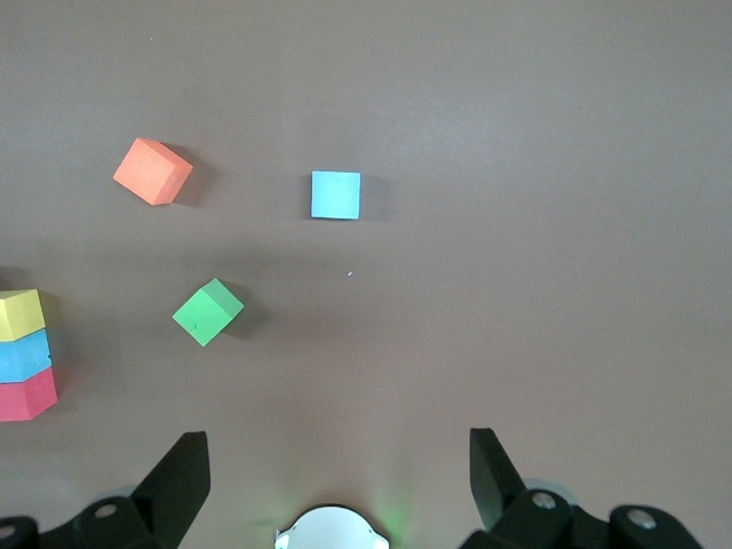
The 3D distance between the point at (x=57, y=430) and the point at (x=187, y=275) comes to 13.5 inches.
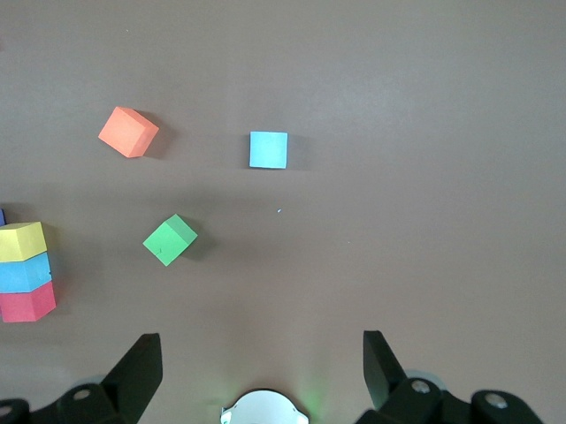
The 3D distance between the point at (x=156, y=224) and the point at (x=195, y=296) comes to 6.4 inches.
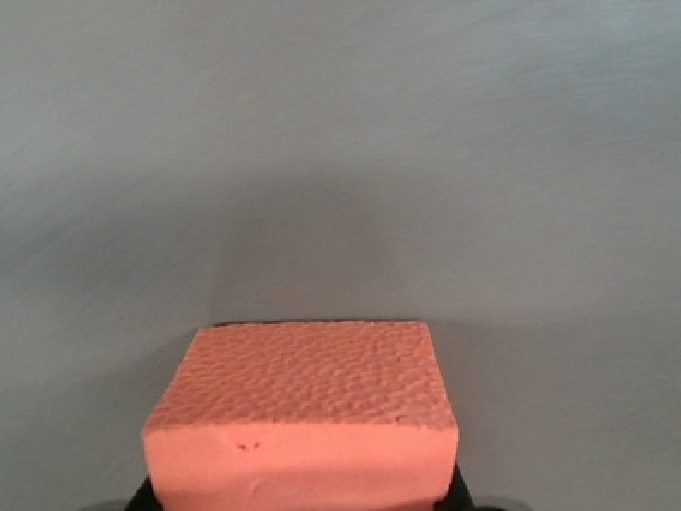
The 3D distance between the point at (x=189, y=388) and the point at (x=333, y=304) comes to 2.0 inches.
